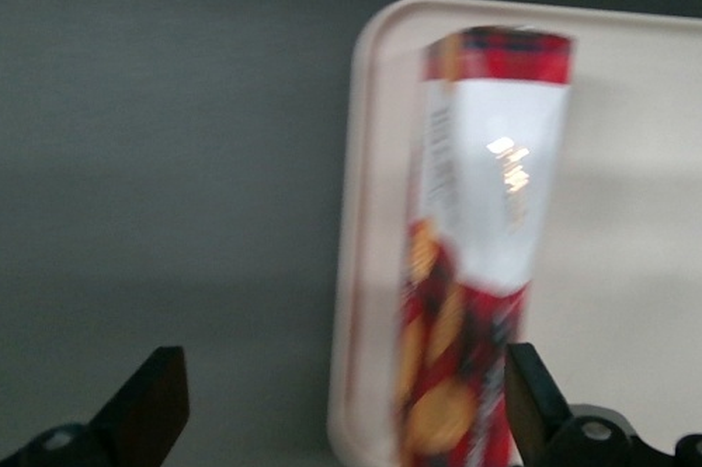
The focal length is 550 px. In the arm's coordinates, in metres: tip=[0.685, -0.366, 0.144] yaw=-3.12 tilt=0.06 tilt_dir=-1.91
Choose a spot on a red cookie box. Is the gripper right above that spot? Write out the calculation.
Red cookie box: at (490, 195)
Where the gripper would land: (353, 243)
Offset right in the picture ~ 0.049 m
Offset up in the picture ~ 0.043 m
Picture right, in the arm's axes = (cos(yaw), sin(yaw)) = (cos(-3.12), sin(-3.12)) = (-1.000, -0.022)
Picture up, in the arm's axes = (-sin(yaw), cos(yaw)) = (0.022, -1.000)
Move = offset right * picture right + offset up * picture up = 0.049 * (-1.000, -0.022) + 0.043 * (0.022, -1.000) = (-0.048, -0.044) m
Goal = tip + move = (0.685, -0.366) + (-0.048, -0.044) = (0.637, -0.410) m
Distance to move = sqrt((-0.048)**2 + (-0.044)**2) = 0.065 m
Lined up (within 0.02 m)? 0.065 >= 0.02, so no
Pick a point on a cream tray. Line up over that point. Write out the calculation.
Cream tray: at (685, 254)
Where the gripper would land: (353, 243)
Offset right in the picture ~ 0.189 m
Offset up in the picture ~ -0.012 m
Picture right, in the arm's axes = (cos(yaw), sin(yaw)) = (cos(-3.12), sin(-3.12)) = (-1.000, -0.022)
Picture up, in the arm's axes = (-sin(yaw), cos(yaw)) = (0.022, -1.000)
Move = offset right * picture right + offset up * picture up = 0.189 * (-1.000, -0.022) + (-0.012) * (0.022, -1.000) = (-0.189, 0.008) m
Goal = tip + move = (0.685, -0.366) + (-0.189, 0.008) = (0.496, -0.358) m
Distance to move = sqrt((-0.189)**2 + 0.008**2) = 0.189 m
Already lined up (within 0.02 m)? 0.189 >= 0.02, so no
